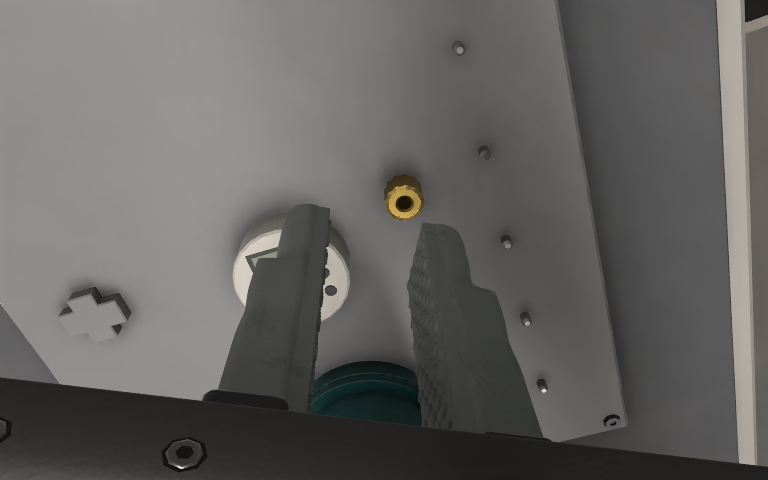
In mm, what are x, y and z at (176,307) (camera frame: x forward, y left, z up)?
(279, 93, -30)

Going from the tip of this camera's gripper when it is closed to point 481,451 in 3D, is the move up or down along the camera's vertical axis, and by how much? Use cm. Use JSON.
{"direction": "down", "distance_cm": 2.4}

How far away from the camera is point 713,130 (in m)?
0.253

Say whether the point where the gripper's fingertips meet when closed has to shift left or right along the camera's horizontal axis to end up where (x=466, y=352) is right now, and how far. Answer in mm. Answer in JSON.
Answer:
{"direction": "right", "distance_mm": 19}

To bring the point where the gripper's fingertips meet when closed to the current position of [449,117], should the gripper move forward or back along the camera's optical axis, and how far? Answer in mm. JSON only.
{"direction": "forward", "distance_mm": 75}

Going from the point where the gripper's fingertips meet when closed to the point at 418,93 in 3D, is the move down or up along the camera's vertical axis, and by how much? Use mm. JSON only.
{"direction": "up", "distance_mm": 57}

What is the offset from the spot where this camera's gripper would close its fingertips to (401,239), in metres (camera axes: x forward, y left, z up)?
(0.100, -0.011, 0.002)

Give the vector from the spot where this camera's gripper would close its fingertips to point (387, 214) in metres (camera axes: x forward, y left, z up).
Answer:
(0.094, -0.005, 0.012)

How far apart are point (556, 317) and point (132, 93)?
0.665ft

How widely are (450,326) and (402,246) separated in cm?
14.5

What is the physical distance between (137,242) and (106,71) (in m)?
0.072

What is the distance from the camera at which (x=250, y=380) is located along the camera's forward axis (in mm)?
98

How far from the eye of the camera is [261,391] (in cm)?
9.6

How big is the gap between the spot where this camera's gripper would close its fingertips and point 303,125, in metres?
0.092

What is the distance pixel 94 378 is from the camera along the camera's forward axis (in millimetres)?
297

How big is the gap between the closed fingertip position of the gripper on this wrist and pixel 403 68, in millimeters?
93

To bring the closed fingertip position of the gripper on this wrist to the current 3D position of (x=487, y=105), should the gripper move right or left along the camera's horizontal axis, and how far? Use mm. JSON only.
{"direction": "right", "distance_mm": 43}

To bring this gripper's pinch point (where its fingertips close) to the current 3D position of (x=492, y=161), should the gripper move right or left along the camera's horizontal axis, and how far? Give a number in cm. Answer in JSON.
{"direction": "right", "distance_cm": 4.7}

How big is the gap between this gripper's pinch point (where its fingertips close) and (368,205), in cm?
9.3

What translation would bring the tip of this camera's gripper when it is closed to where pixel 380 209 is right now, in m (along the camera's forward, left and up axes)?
(0.093, -0.002, 0.014)
